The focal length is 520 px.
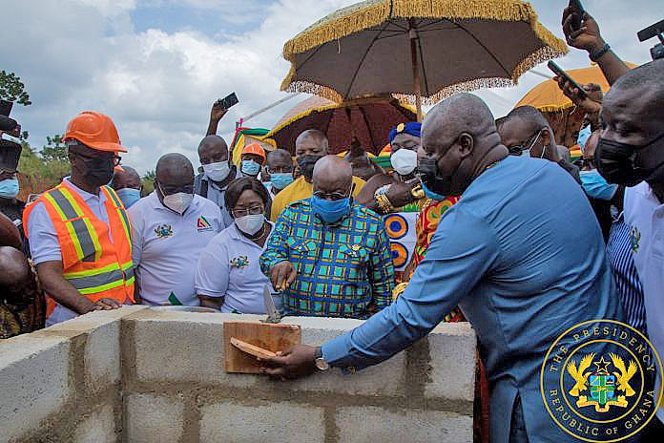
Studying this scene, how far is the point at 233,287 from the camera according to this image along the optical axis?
11.2ft

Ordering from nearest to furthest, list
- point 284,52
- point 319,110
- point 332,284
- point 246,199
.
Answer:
point 332,284 < point 246,199 < point 284,52 < point 319,110

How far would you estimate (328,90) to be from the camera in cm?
567

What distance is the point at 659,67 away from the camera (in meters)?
1.61

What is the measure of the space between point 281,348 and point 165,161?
2151 mm

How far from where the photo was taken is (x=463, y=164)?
195cm

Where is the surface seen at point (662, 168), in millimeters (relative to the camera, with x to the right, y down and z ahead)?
(1041, -167, 1624)

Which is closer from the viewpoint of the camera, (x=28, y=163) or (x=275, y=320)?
(x=275, y=320)

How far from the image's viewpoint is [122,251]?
3.04m

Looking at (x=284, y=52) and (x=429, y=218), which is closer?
(x=429, y=218)

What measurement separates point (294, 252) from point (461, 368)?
124 cm

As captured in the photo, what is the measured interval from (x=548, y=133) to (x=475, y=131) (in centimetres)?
115

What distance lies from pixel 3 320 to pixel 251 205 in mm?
1635

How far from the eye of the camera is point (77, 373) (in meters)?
2.11

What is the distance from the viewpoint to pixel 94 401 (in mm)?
2219

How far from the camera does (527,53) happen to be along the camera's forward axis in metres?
5.11

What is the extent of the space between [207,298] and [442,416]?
6.00 feet

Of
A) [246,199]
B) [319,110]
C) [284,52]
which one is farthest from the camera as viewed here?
[319,110]

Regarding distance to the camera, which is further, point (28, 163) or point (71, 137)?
point (28, 163)

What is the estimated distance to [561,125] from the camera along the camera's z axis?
29.6 ft

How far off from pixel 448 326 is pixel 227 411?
41.6 inches

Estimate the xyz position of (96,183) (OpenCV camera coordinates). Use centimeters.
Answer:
(-138, -22, 303)

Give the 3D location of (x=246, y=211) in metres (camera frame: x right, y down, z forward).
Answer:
(-0.60, -0.07, 3.62)
